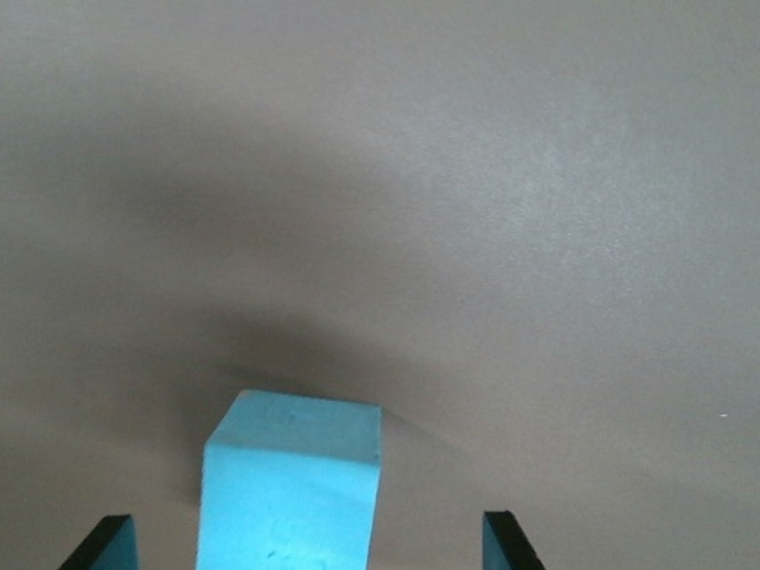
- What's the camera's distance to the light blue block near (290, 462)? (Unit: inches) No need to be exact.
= 8
